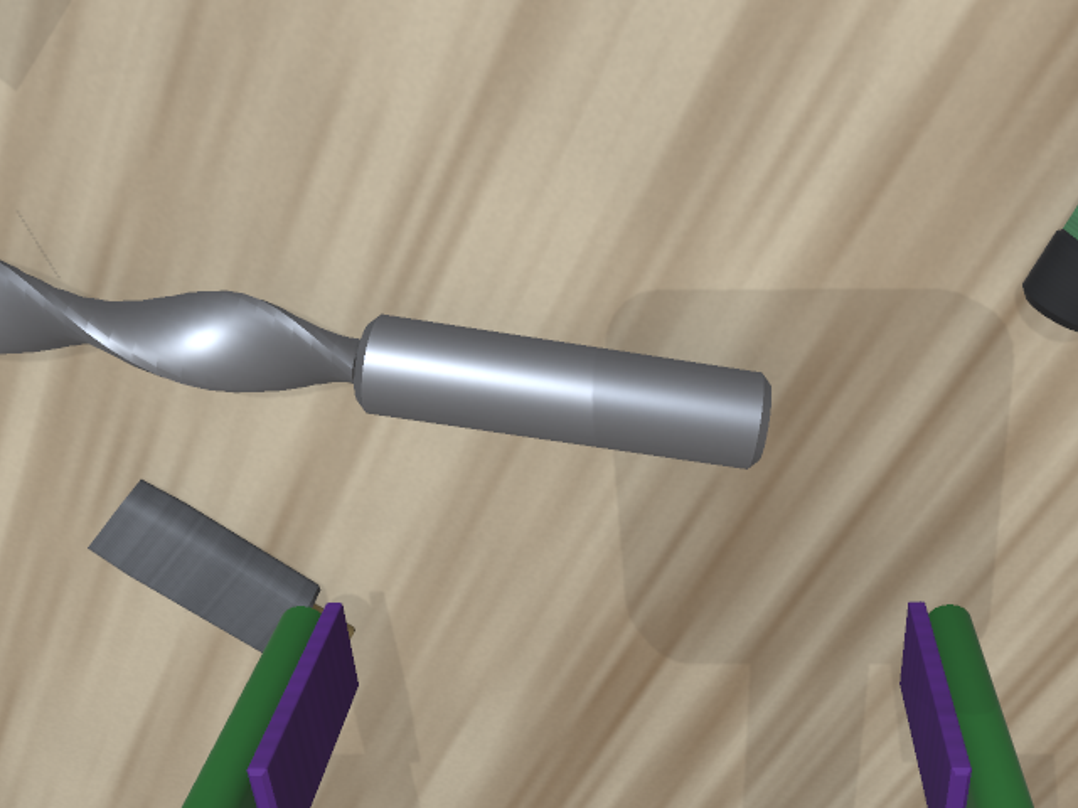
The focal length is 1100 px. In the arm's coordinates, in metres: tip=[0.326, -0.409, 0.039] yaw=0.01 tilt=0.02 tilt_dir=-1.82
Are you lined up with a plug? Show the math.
Plug: at (202, 566)
Going straight down, the gripper lands at: (633, 578)
Error right in the picture ≈ -0.055 m
Error up in the picture ≈ 0.008 m
Picture right, in the arm's axes = (cos(yaw), sin(yaw)) = (cos(0.01), sin(0.01)) = (1.000, 0.010)
Picture up, in the arm's axes = (-sin(yaw), cos(yaw)) = (-0.010, 1.000)
Move = error right × picture right + error up × picture up = -0.055 × (1.000, 0.010) + 0.008 × (-0.010, 1.000) = (-0.055, 0.007) m
New position = tip + move = (0.326, -0.409) + (-0.055, 0.007) = (0.271, -0.402) m
Distance to move = √((-0.055)² + 0.007²) = 0.055 m
Lined up (within 0.02 m)? 0.055 ≥ 0.02, so no
